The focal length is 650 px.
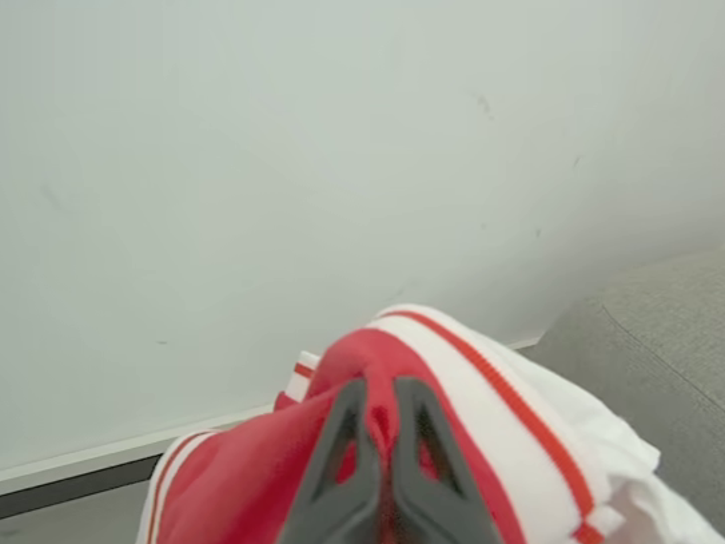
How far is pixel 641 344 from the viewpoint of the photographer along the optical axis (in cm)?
55.3

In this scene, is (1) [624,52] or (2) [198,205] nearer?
(2) [198,205]

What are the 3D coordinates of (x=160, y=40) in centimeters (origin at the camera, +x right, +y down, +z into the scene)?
(-16.3, -18.7, 55.2)

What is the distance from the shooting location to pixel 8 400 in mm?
646

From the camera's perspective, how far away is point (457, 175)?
0.751 meters

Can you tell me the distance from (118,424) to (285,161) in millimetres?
349

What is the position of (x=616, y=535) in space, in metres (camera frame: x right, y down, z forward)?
(0.051, 0.053, 0.124)

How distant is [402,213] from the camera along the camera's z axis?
74.5 cm

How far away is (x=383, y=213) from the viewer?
733 mm

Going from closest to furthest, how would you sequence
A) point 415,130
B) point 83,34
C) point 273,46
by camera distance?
1. point 83,34
2. point 273,46
3. point 415,130

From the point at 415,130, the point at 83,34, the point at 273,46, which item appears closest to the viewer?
the point at 83,34

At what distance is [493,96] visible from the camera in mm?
718

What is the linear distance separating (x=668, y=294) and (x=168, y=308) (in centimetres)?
48.6

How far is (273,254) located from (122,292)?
0.156m

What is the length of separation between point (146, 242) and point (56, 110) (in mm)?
141

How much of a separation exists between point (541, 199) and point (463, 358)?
0.744m

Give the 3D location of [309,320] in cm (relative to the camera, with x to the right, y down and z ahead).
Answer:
(-6.2, 5.7, 76.5)

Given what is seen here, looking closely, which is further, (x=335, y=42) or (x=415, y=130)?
(x=415, y=130)

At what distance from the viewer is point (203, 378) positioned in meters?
0.740

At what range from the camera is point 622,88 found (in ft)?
2.599

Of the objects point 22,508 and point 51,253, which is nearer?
point 51,253

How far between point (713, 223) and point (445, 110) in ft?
1.857

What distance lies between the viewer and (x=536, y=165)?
79.5 centimetres
